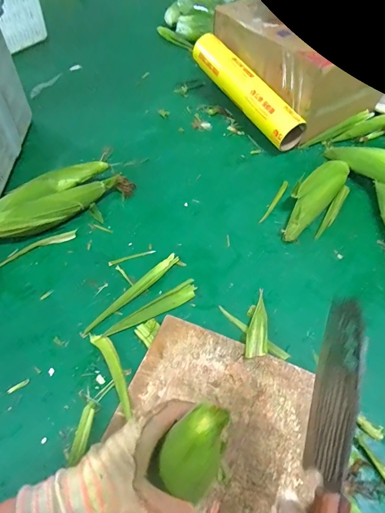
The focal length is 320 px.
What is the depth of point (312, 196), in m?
0.67
